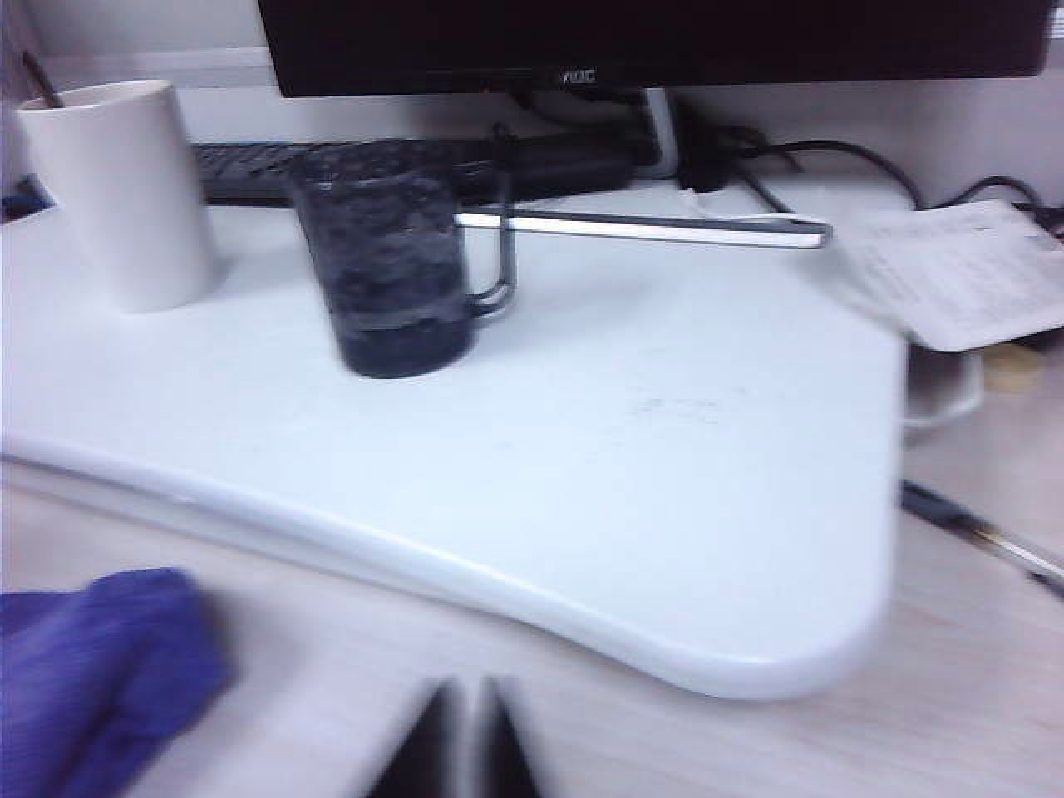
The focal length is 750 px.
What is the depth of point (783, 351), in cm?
35.6
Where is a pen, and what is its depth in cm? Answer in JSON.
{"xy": [921, 502], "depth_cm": 33.5}
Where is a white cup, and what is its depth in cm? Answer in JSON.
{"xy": [112, 162], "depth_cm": 42.3}
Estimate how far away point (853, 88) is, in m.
0.543
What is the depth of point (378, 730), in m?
0.263
